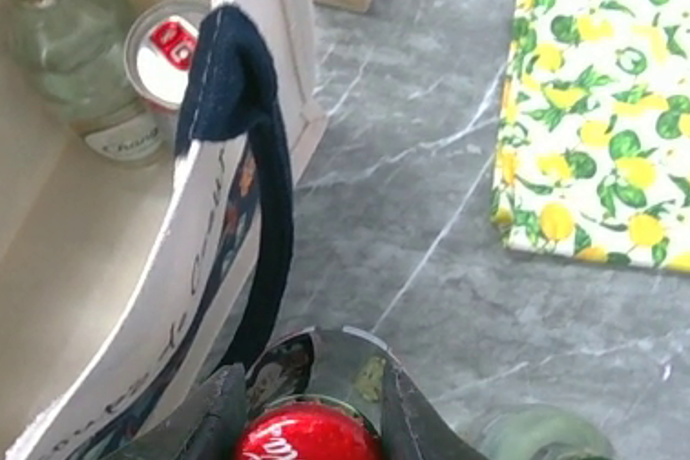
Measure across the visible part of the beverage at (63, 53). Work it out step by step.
Actual span ≈ 4.9 cm
Opposite edges: (20, 63), (123, 41)
Span in pixels = √((123 − 20)² + (63 − 41)²) = 105 px
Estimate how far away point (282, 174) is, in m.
0.235
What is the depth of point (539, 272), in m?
0.431
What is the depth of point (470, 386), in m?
0.421
